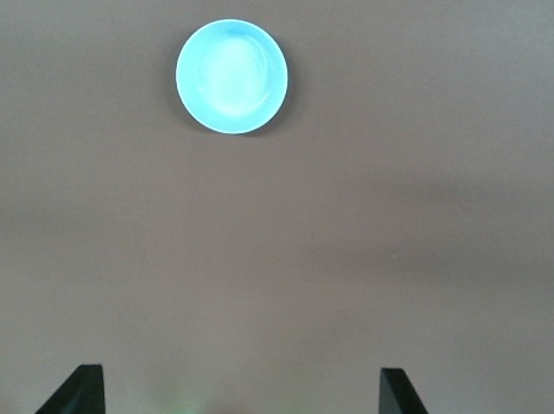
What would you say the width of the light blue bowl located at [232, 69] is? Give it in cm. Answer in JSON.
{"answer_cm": 12.1}
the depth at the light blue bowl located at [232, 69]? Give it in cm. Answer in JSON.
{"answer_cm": 53.9}
